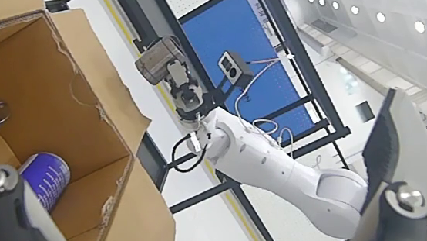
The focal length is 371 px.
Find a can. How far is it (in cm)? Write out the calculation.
Pixel: (43, 176)
Opposite edges: (32, 155), (62, 195)
Size in pixels = sqrt((62 - 32)^2 + (195 - 155)^2) = 50 px
Real size: about 6.4 cm
Depth = focal length * real size / size in pixels = 371 * 6.4 / 50 = 47.5 cm
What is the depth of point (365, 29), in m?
6.84
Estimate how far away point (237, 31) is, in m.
3.10
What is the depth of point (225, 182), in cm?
112.4
